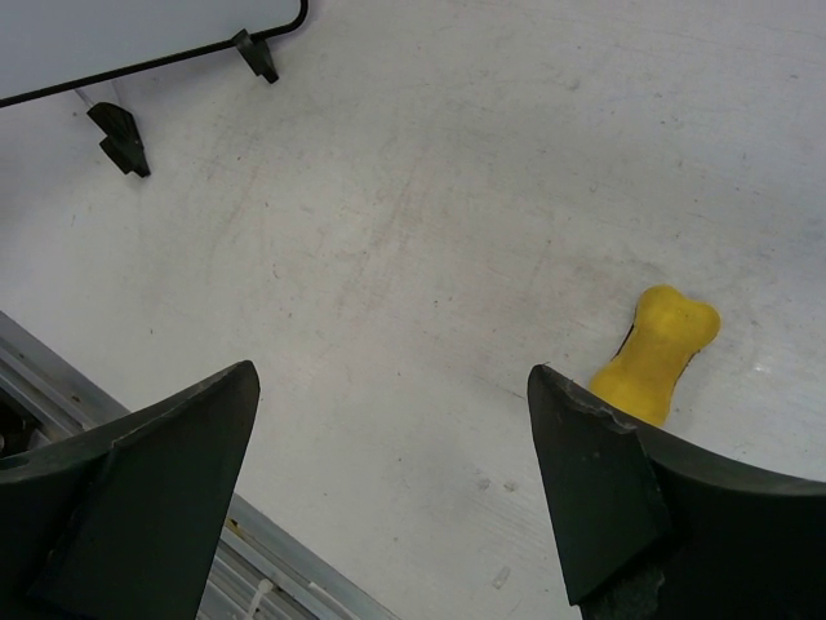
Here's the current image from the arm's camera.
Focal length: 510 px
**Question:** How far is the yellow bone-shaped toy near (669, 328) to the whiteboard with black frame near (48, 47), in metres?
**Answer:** around 0.453 m

